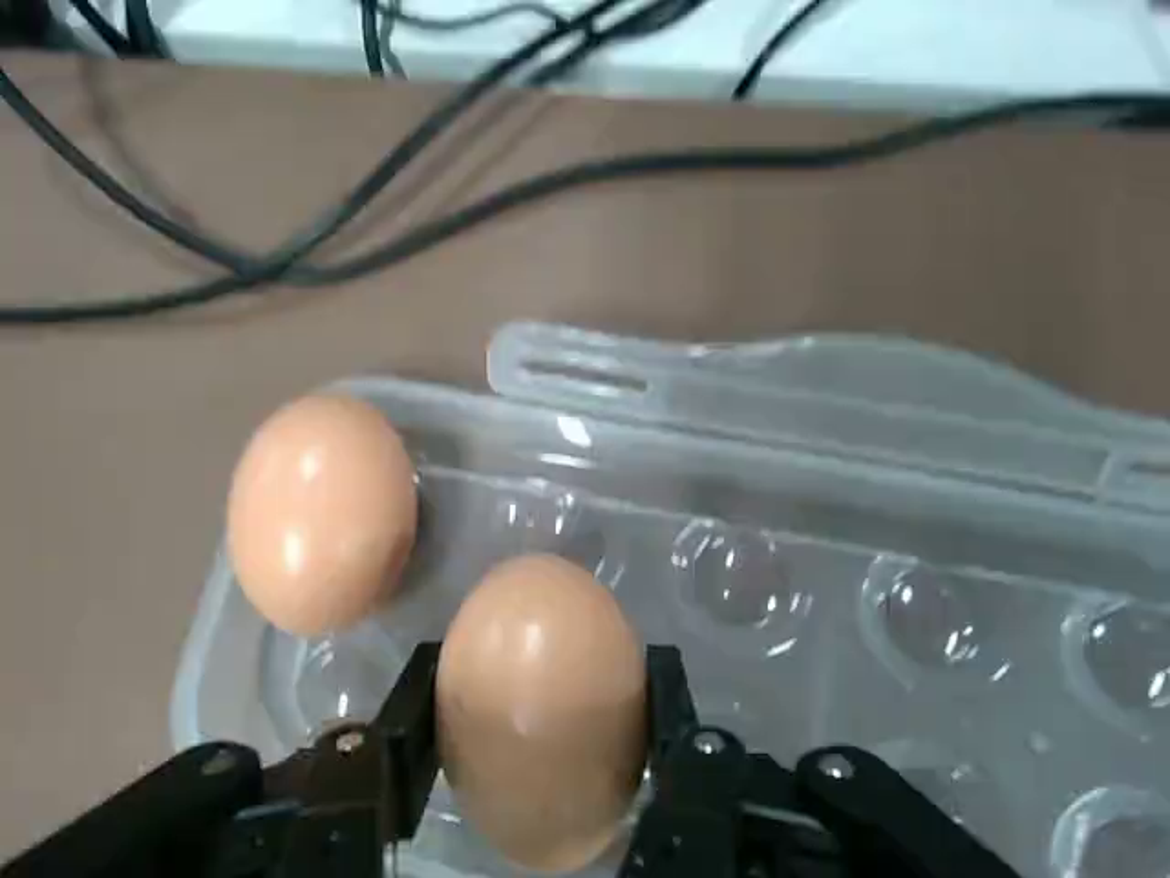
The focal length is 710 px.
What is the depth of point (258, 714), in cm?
18.0
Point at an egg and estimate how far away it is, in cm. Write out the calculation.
Location: (322, 503)
Opposite edges: (321, 394), (321, 631)
Size in pixels = 631 - 394 = 237 px
Physical size ≈ 5.7 cm
Distance from the camera = focal length · physical size / size in pixels = 710 · 5.7 / 237 = 17.1 cm
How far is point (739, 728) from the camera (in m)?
0.175
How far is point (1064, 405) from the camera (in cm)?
18.4
